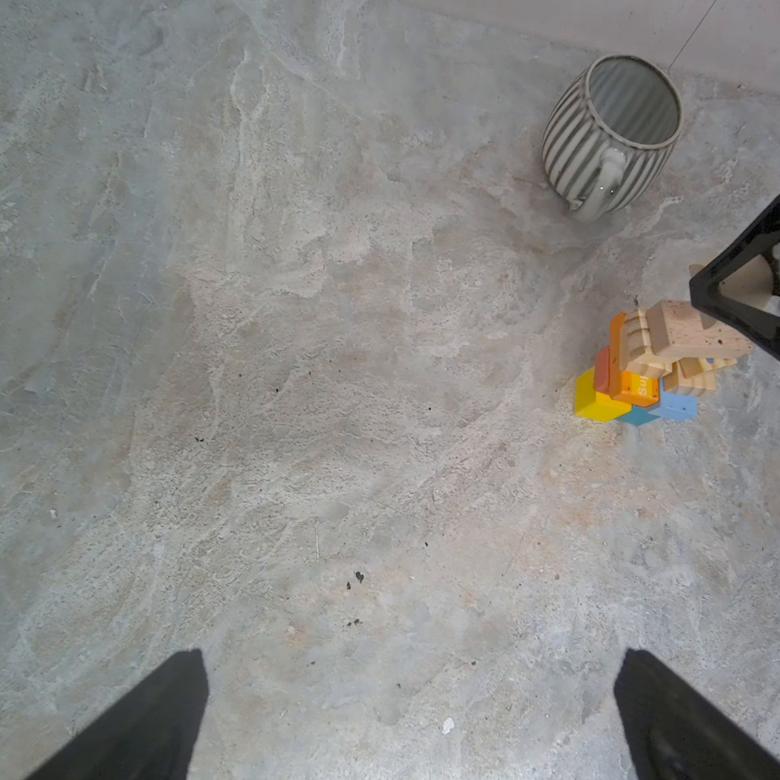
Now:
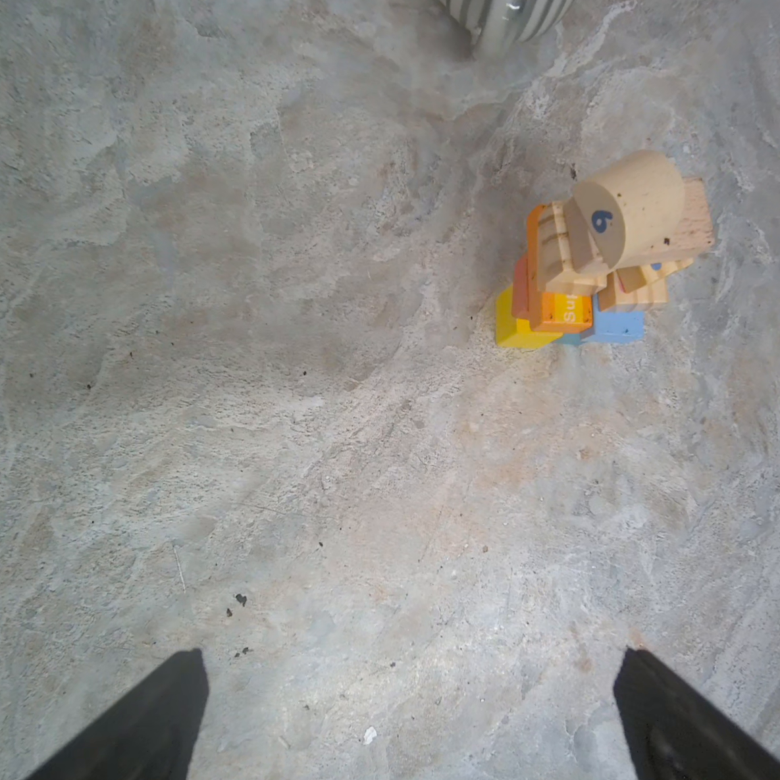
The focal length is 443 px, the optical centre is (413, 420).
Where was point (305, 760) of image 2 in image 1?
[391, 736]
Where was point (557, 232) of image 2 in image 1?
[640, 327]
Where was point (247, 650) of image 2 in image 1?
[357, 621]
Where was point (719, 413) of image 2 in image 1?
[753, 501]
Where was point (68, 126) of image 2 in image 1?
[297, 221]
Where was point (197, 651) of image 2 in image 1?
[317, 614]
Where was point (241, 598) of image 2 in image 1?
[359, 576]
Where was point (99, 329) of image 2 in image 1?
[292, 352]
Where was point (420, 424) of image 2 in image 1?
[512, 464]
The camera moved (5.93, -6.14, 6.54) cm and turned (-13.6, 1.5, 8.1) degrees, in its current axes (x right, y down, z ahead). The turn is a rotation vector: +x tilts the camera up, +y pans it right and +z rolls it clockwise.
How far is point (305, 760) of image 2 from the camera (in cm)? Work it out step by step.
Same point in image 1: (391, 736)
Lens distortion: small, but non-square pixels can throw off triangulation
Estimated depth ≈ 24.4 cm
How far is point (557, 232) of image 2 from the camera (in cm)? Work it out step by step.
Same point in image 1: (640, 327)
Lens distortion: small, but non-square pixels can throw off triangulation
Estimated depth ≈ 19.5 cm
